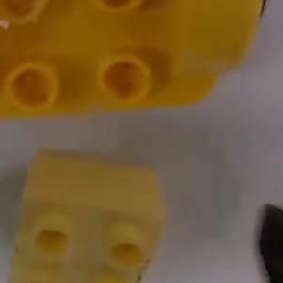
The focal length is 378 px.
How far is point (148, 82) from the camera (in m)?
0.062
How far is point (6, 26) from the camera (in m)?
0.062
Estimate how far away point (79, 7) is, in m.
0.060
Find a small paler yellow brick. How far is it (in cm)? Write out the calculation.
Position in the image: (86, 230)
Edge pixels: (19, 223), (157, 249)
Size in pixels = √((157 - 19)² + (249 - 223)²) = 140 px
Real size ≈ 3.1 cm
Distance = focal length × real size / size in pixels = 378 × 3.1 / 140 = 8.4 cm
